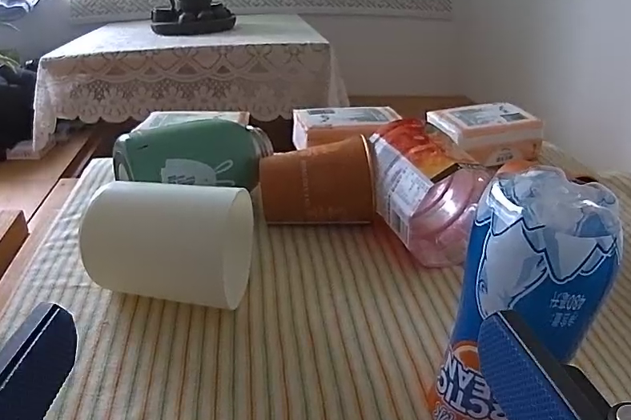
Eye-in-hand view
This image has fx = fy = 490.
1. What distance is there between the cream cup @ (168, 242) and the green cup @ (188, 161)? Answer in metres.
0.107 metres
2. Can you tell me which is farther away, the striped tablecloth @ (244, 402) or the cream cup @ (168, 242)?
the cream cup
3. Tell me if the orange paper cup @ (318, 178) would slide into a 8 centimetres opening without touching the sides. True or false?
true
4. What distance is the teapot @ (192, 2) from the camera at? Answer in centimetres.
130.0 centimetres
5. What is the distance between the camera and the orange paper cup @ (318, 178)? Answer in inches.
14.2 inches
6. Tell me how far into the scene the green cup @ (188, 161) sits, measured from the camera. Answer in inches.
14.2 inches
